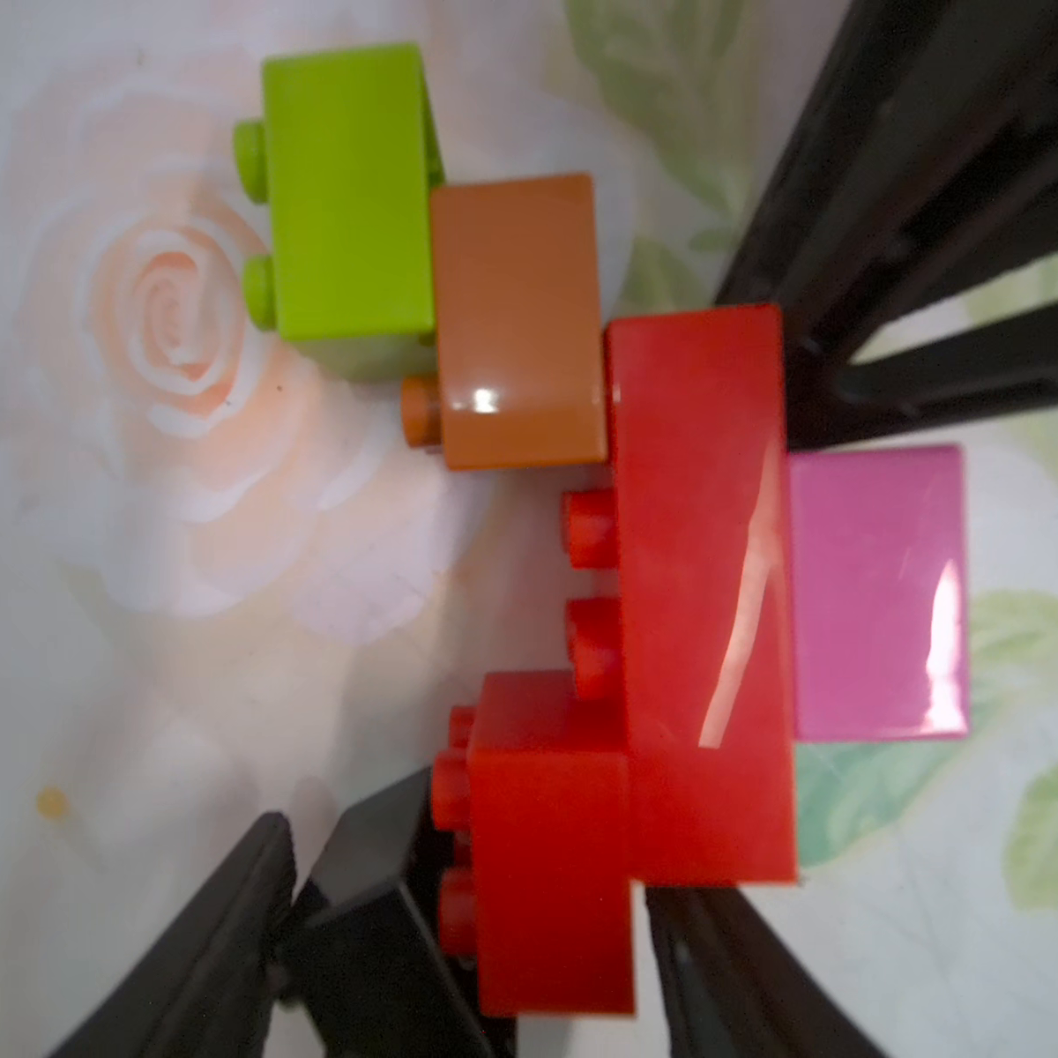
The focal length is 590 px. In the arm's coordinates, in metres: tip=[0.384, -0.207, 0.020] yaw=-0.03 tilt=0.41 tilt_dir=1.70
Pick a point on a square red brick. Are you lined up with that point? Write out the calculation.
Square red brick: at (547, 844)
Spot straight below the gripper: (473, 847)
Offset right in the image ≈ 0.011 m
Offset up in the image ≈ 0.014 m
Image right, in the arm's axes = (cos(yaw), sin(yaw)) = (cos(-0.03), sin(-0.03)) = (1.000, -0.030)
Image up, in the arm's axes = (-sin(yaw), cos(yaw)) = (0.030, 1.000)
Move = offset right × image right + offset up × image up = 0.011 × (1.000, -0.030) + 0.014 × (0.030, 1.000) = (0.011, 0.014) m
Goal = tip + move = (0.384, -0.207) + (0.011, 0.014) = (0.395, -0.193) m
Distance to move = √(0.011² + 0.014²) = 0.018 m
Lined up (within 0.02 m)? 0.018 < 0.02, so yes
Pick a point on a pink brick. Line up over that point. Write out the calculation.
Pink brick: at (878, 590)
Spot straight below the gripper: (473, 847)
Offset right in the image ≈ 0.050 m
Offset up in the image ≈ 0.043 m
Image right, in the arm's axes = (cos(yaw), sin(yaw)) = (cos(-0.03), sin(-0.03)) = (1.000, -0.030)
Image up, in the arm's axes = (-sin(yaw), cos(yaw)) = (0.030, 1.000)
Move = offset right × image right + offset up × image up = 0.050 × (1.000, -0.030) + 0.043 × (0.030, 1.000) = (0.051, 0.041) m
Goal = tip + move = (0.384, -0.207) + (0.051, 0.041) = (0.435, -0.166) m
Distance to move = √(0.051² + 0.041²) = 0.065 m
Lined up before the move (within 0.02 m)? 0.065 ≥ 0.02, so no
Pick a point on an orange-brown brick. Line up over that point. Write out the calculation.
Orange-brown brick: at (514, 319)
Spot straight below the gripper: (473, 847)
Offset right in the image ≈ 0.007 m
Offset up in the image ≈ 0.074 m
Image right, in the arm's axes = (cos(yaw), sin(yaw)) = (cos(-0.03), sin(-0.03)) = (1.000, -0.030)
Image up, in the arm's axes = (-sin(yaw), cos(yaw)) = (0.030, 1.000)
Move = offset right × image right + offset up × image up = 0.007 × (1.000, -0.030) + 0.074 × (0.030, 1.000) = (0.009, 0.074) m
Goal = tip + move = (0.384, -0.207) + (0.009, 0.074) = (0.393, -0.133) m
Distance to move = √(0.009² + 0.074²) = 0.075 m
Lined up before the move (within 0.02 m)? 0.075 ≥ 0.02, so no
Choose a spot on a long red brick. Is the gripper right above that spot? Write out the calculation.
Long red brick: at (704, 594)
Spot straight below the gripper: (473, 847)
Offset right in the image ≈ 0.029 m
Offset up in the image ≈ 0.042 m
Image right, in the arm's axes = (cos(yaw), sin(yaw)) = (cos(-0.03), sin(-0.03)) = (1.000, -0.030)
Image up, in the arm's axes = (-sin(yaw), cos(yaw)) = (0.030, 1.000)
Move = offset right × image right + offset up × image up = 0.029 × (1.000, -0.030) + 0.042 × (0.030, 1.000) = (0.030, 0.041) m
Goal = tip + move = (0.384, -0.207) + (0.030, 0.041) = (0.414, -0.166) m
Distance to move = √(0.030² + 0.041²) = 0.051 m
Lined up (within 0.02 m)? 0.051 ≥ 0.02, so no
